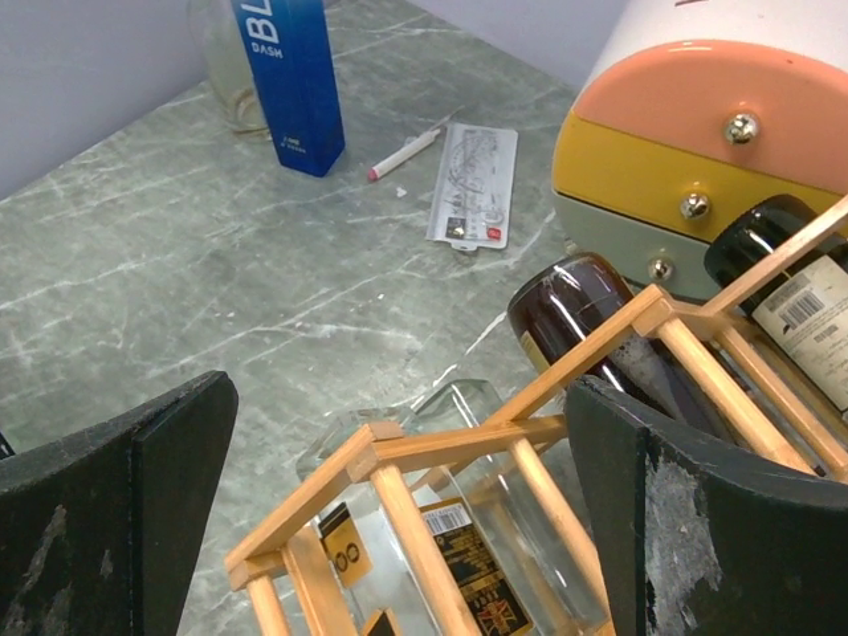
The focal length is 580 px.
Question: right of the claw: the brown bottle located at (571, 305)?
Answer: yes

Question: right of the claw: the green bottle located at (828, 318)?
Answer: yes

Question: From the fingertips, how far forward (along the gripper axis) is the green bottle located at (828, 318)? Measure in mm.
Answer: Depth-wise, along the approach, the green bottle located at (828, 318) lies in front of the fingers by 135 millimeters.

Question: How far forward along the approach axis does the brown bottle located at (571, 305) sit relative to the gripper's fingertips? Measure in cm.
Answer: Ignoring sideways offset, the brown bottle located at (571, 305) is ahead of the fingertips along the approach axis by 13.7 centimeters.

